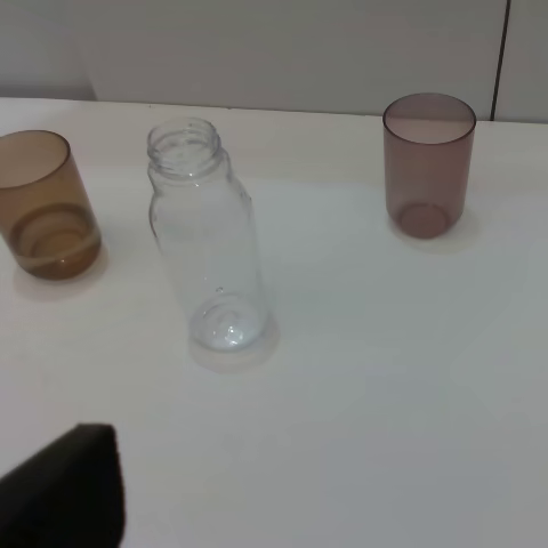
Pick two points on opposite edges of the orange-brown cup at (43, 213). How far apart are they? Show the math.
True size ≈ 10.9 cm
Opposite edges: (14, 132), (67, 278)
Size in the image = √((67 − 14)² + (278 − 132)²) = 155 px
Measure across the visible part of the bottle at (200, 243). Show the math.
True size ≈ 5.8 cm
Opposite edges: (160, 251), (255, 234)
Size in the image = √((255 − 160)² + (251 − 234)²) = 97 px
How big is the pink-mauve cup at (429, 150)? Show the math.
True size ≈ 11.1 cm
Opposite edges: (429, 93), (429, 238)
Size in the image = 238 − 93 = 145 px
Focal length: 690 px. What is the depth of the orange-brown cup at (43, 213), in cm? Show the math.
Distance from the camera = focal length × true size / size in the image = 690 × 10.9 / 155 = 48.5 cm
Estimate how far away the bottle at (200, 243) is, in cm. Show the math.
Distance from the camera = focal length × true size / size in the image = 690 × 5.8 / 97 = 41.3 cm
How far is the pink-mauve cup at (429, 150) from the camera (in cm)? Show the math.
Distance from the camera = focal length × true size / size in the image = 690 × 11.1 / 145 = 52.8 cm
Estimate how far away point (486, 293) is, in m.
0.514
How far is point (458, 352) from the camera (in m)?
0.475
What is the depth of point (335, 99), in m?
0.687
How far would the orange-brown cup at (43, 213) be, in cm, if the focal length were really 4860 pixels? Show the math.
Distance from the camera = focal length × true size / size in the image = 4860 × 10.9 / 155 = 341.8 cm
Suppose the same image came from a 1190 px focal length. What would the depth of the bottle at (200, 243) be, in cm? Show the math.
Distance from the camera = focal length × true size / size in the image = 1190 × 5.8 / 97 = 71.2 cm
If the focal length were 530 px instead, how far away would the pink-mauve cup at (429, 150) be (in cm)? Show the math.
Distance from the camera = focal length × true size / size in the image = 530 × 11.1 / 145 = 40.6 cm
